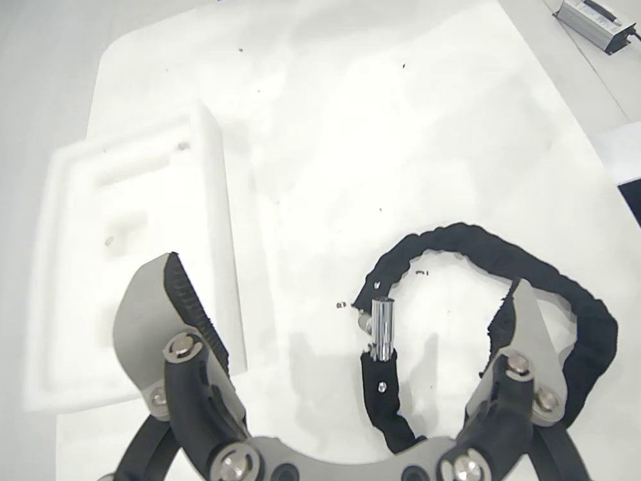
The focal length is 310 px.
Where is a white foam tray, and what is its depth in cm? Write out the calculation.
Pixel: (123, 201)
Edges: (32, 269), (232, 247)
Size in the image = √((232 − 32)² + (269 − 247)²) = 201 px
Physical size ≈ 20.7 cm
Distance from the camera = focal length × physical size ÷ size in the image = 310 × 20.7 ÷ 201 = 31.9 cm
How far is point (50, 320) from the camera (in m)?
0.279
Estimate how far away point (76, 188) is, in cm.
33.5
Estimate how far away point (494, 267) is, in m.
0.263
